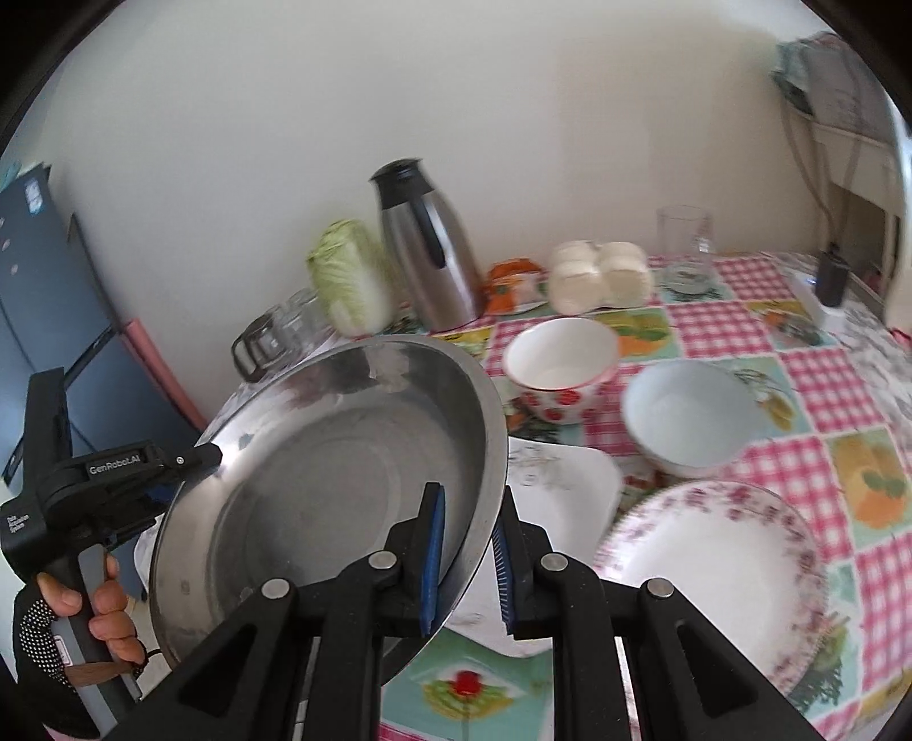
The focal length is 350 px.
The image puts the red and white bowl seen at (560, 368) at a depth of 35.4 cm.
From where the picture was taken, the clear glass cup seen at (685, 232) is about 35.7 cm away.
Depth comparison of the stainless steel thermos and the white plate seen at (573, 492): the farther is the stainless steel thermos.
